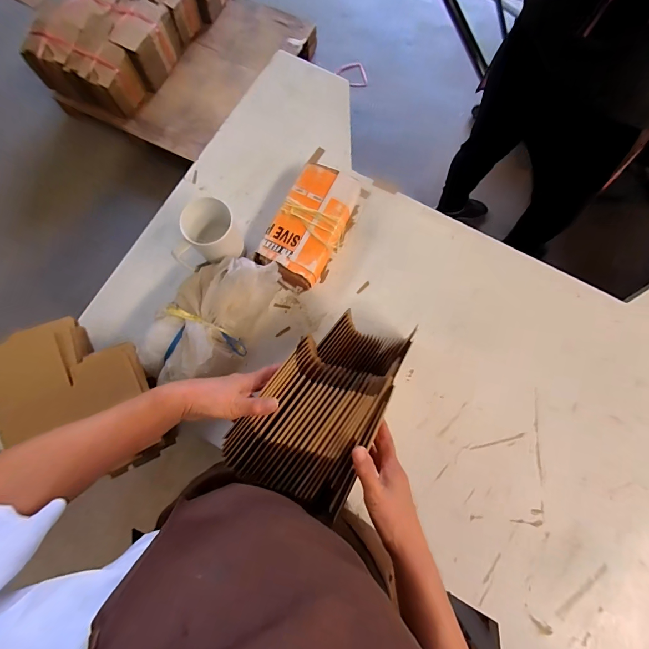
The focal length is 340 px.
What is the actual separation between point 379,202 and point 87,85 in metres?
1.600

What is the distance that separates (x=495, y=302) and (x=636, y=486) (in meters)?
0.405

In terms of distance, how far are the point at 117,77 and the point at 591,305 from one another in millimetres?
1832

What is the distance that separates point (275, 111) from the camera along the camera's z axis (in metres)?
0.729

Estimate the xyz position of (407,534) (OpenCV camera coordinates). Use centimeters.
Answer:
(9.0, 22.8, 36.5)

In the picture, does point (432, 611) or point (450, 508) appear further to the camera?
point (450, 508)

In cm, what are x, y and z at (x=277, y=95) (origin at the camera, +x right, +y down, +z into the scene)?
(-10.4, -50.2, 73.6)

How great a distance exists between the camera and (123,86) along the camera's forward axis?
1.427 meters

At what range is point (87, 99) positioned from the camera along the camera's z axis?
5.004 ft

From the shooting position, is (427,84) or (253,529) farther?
(427,84)

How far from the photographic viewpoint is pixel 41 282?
1762 millimetres

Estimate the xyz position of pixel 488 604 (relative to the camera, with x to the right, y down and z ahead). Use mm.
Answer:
(266, 455, 546)

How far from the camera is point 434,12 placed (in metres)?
1.611

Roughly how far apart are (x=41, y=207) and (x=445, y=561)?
7.050 ft

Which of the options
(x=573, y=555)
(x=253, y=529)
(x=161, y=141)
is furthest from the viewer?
(x=161, y=141)

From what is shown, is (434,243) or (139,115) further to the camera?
(139,115)

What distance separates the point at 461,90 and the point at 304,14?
36.97 inches

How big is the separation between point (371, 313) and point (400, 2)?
188.8cm

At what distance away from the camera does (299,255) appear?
619mm

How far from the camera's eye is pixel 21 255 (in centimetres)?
170.4

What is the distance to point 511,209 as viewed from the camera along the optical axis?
4.710 feet

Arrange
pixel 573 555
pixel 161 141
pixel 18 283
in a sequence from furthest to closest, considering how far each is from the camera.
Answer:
pixel 18 283, pixel 161 141, pixel 573 555

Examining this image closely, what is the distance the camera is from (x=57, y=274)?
178.7cm
